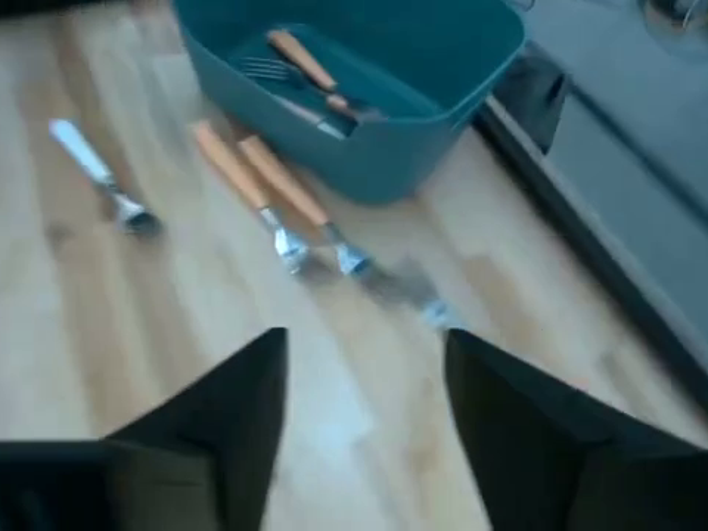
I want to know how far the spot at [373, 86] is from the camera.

Around 495 mm.

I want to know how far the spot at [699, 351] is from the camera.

Around 383 mm.

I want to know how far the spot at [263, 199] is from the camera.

Around 404 mm.

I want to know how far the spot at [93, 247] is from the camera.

Around 359 mm.

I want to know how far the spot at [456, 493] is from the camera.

Around 309 mm.

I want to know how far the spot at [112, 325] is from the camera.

Around 330 mm.

